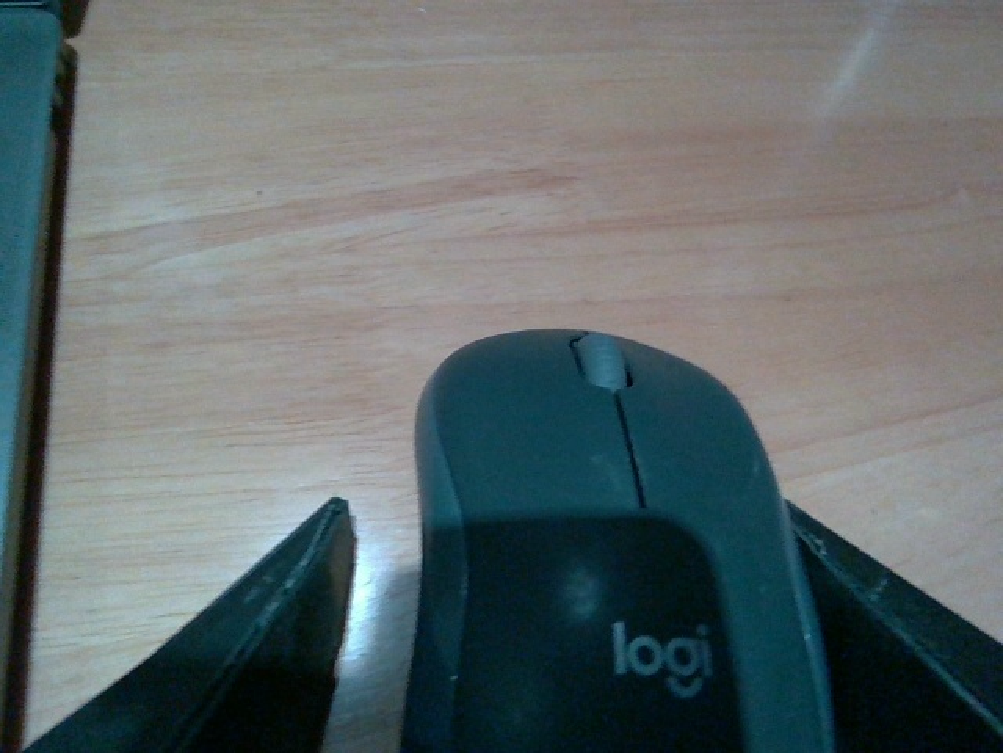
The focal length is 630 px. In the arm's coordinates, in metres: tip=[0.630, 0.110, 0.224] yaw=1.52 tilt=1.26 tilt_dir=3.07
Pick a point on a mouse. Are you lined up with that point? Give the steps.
Mouse: at (594, 455)
Going straight down, the gripper lands at: (550, 524)
Error right in the picture ≈ 0.004 m
Error up in the picture ≈ 0.000 m
Picture right, in the arm's axes = (cos(yaw), sin(yaw)) = (cos(1.52), sin(1.52)) = (0.051, 0.999)
Picture up, in the arm's axes = (-sin(yaw), cos(yaw)) = (-0.999, 0.051)
Move = error right · picture right + error up · picture up = 0.004 · (0.051, 0.999) + 0.000 · (-0.999, 0.051) = (0.000, 0.004) m
Target = tip + move = (0.630, 0.110) + (0.000, 0.004) = (0.630, 0.114) m
Length of the move = √(0.000² + 0.004²) = 0.004 m
Lined up (within 0.02 m)? 0.004 < 0.02, so yes
